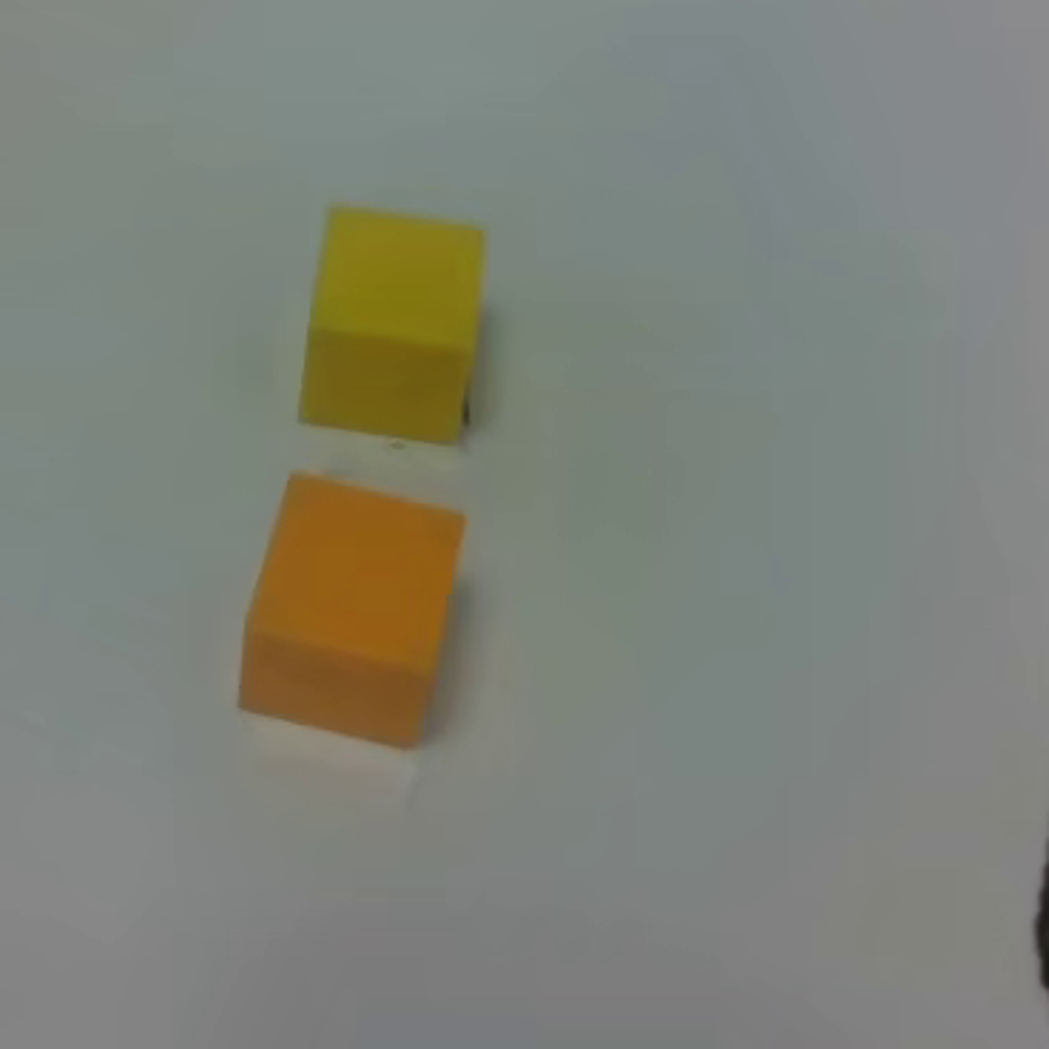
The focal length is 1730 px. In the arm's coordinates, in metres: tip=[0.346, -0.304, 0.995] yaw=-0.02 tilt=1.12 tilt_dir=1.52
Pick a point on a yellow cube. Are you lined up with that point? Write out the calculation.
Yellow cube: pixel (393, 314)
Spot straight below the gripper: below the picture
Error right in the picture ≈ 0.026 m
Error up in the picture ≈ 0.225 m
Picture right, in the arm's axes = (cos(yaw), sin(yaw)) = (cos(-0.02), sin(-0.02)) = (1.000, -0.020)
Picture up, in the arm's axes = (-sin(yaw), cos(yaw)) = (0.020, 1.000)
Move = error right × picture right + error up × picture up = 0.026 × (1.000, -0.020) + 0.225 × (0.020, 1.000) = (0.030, 0.224) m
New position = tip + move = (0.346, -0.304) + (0.030, 0.224) = (0.376, -0.080) m
Length of the move = √(0.030² + 0.224²) = 0.226 m
Lined up (within 0.02 m)? 0.226 ≥ 0.02, so no
